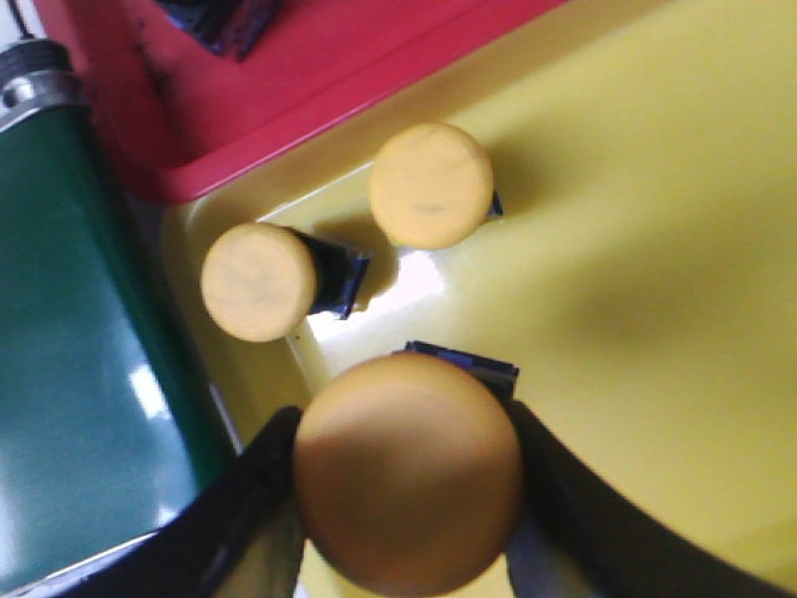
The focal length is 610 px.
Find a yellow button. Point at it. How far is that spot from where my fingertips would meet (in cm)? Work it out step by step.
Where the fingertips would meet: pixel (405, 451), depth ≈ 11.7 cm
Yellow button: pixel (258, 270), depth ≈ 20.0 cm
Ahead = object depth - fingertip depth = 20.0 - 11.7 = 8.3 cm
Right of the fingertips ≈ -4.8 cm
Down from the fingertips ≈ -3.7 cm
Straight-line distance = sqrt(ahead^2 + right^2 + down^2) = sqrt(8.3^2 + (-4.8)^2 + (-3.7)^2) = 10.3 cm
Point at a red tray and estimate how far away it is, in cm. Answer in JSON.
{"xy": [189, 118], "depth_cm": 28.3}
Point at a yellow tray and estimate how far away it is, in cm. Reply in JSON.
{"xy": [631, 279], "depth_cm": 24.7}
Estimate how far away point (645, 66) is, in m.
0.24
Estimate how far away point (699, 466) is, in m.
0.24
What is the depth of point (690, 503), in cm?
24.6
